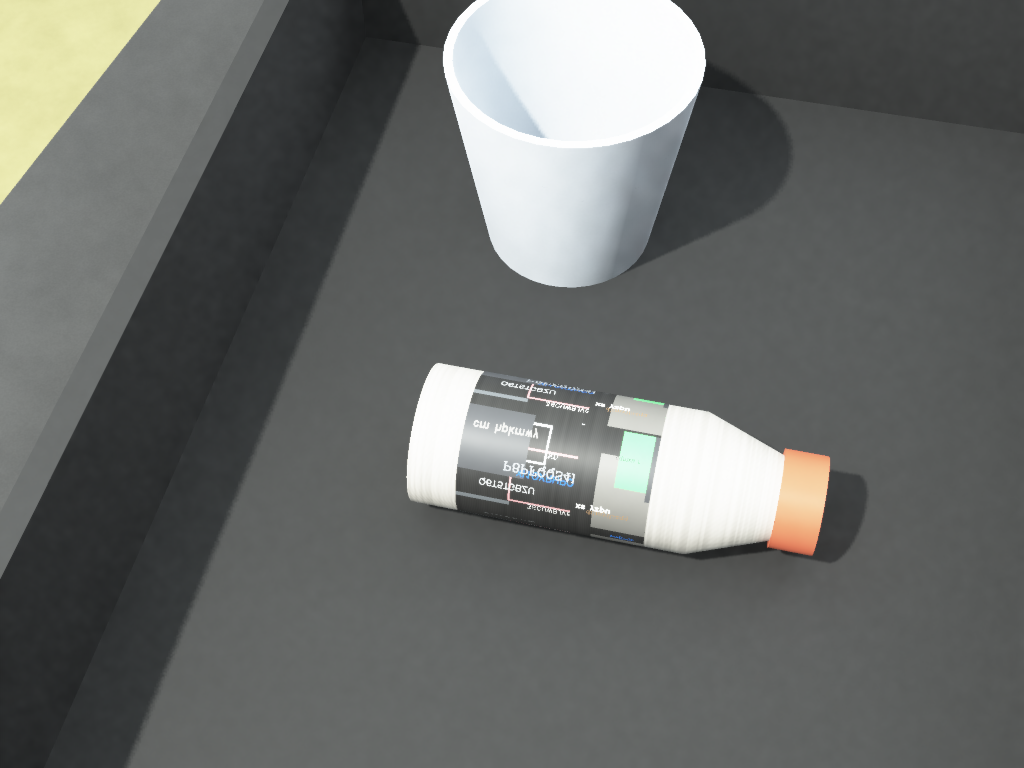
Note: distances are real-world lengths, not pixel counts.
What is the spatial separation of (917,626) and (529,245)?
0.580ft

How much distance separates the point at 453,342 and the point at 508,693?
131 mm

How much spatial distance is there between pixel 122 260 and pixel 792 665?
10.88 inches

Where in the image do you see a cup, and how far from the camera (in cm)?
(572, 96), 51.4 cm

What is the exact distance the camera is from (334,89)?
1.828ft

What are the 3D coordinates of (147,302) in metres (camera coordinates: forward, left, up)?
(0.418, 0.106, 0.024)

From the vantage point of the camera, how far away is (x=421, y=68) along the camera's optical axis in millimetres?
575

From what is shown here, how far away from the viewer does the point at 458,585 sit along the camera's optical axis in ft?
1.433

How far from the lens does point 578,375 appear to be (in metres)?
0.483

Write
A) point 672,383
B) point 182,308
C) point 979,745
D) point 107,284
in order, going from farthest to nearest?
1. point 107,284
2. point 672,383
3. point 182,308
4. point 979,745

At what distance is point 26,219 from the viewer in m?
0.533

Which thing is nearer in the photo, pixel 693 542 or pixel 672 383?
pixel 693 542

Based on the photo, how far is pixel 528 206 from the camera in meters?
0.467

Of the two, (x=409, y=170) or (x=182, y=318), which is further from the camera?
(x=409, y=170)

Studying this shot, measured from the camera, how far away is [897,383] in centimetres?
48.0

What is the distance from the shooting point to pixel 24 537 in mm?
368

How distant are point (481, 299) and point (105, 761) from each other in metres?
0.198

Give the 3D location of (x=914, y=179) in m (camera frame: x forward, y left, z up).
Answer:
(0.535, -0.150, 0.076)
